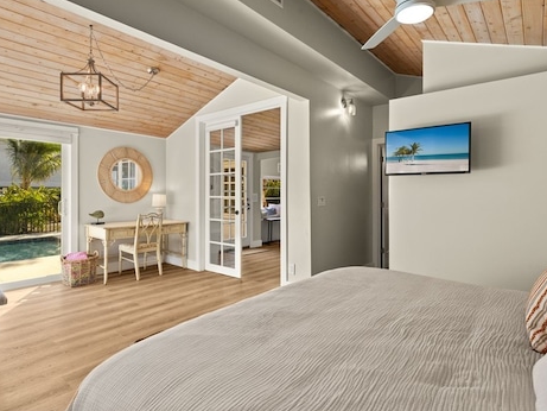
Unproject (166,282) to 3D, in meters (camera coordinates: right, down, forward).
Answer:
(-1.40, 1.00, 4.71)

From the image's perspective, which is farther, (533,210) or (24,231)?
(24,231)

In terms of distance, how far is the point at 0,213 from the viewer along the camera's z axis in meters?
4.42

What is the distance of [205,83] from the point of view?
15.4ft

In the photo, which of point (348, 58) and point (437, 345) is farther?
point (348, 58)

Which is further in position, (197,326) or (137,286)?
(137,286)

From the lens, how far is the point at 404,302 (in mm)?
1620

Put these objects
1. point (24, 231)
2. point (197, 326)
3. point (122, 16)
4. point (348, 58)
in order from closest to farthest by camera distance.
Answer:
1. point (197, 326)
2. point (122, 16)
3. point (348, 58)
4. point (24, 231)

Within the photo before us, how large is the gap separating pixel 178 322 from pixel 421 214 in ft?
8.23

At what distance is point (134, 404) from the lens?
89 centimetres

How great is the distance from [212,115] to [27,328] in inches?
131

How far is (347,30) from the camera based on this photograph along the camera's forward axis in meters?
3.64

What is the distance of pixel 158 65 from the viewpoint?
13.1ft

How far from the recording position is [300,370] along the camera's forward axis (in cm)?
101

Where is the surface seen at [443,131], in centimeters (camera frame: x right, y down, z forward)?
(153, -67, 321)

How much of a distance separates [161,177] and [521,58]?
16.3 ft

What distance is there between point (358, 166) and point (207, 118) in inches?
90.5

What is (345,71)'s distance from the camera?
3863mm

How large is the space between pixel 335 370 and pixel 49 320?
325 cm

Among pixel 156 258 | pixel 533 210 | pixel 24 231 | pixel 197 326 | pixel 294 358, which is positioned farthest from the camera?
pixel 156 258

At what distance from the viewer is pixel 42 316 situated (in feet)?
11.1

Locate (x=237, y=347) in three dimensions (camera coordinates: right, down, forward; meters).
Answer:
(-0.11, 0.45, 1.15)

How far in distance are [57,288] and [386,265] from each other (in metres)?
4.37
